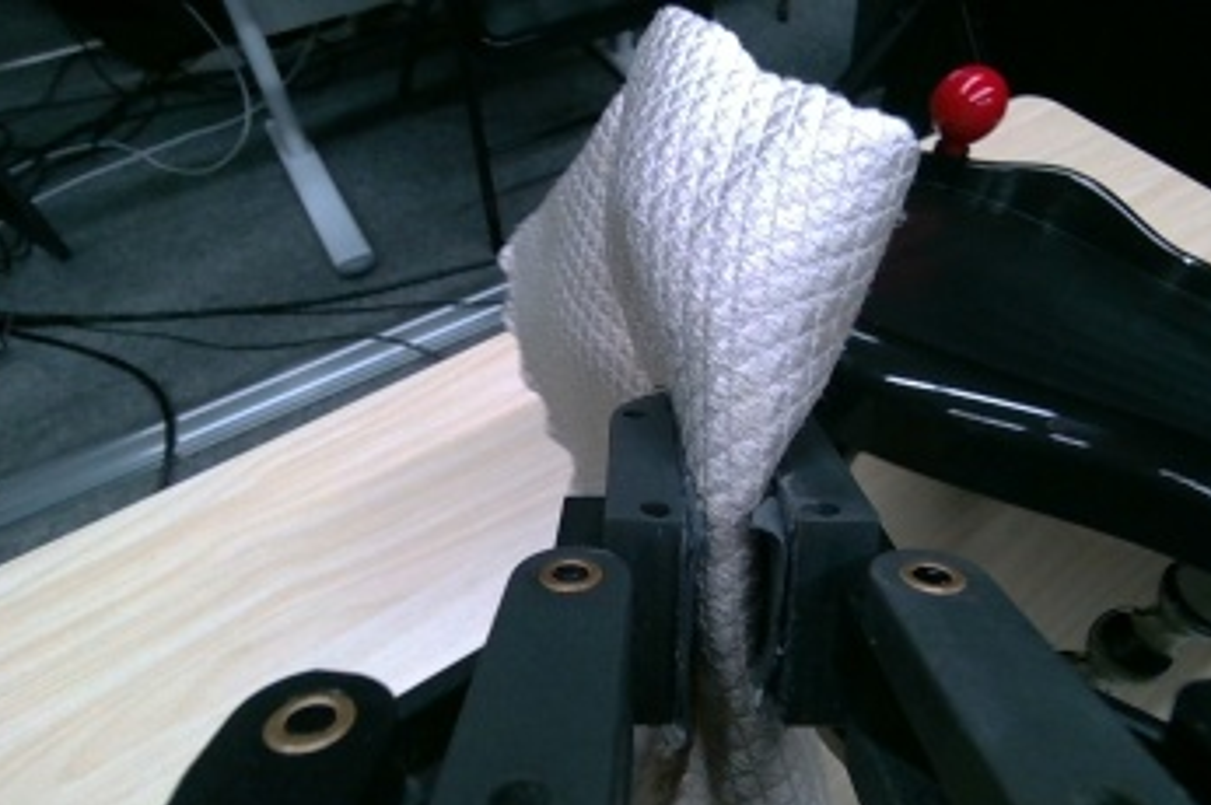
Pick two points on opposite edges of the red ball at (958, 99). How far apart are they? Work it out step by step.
Real span ≈ 2.9 cm
Edges: (942, 83), (989, 130)
Apparent span = sqrt((989 - 942)^2 + (130 - 83)^2) = 66 px
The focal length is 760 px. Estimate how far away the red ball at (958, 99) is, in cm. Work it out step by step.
Depth = focal length * real span / apparent span = 760 * 2.9 / 66 = 33.4 cm
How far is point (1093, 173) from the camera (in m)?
0.523
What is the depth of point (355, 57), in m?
1.745
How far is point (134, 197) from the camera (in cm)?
146.0
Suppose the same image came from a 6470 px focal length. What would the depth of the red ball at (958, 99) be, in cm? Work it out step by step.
Depth = focal length * real span / apparent span = 6470 * 2.9 / 66 = 284.3 cm
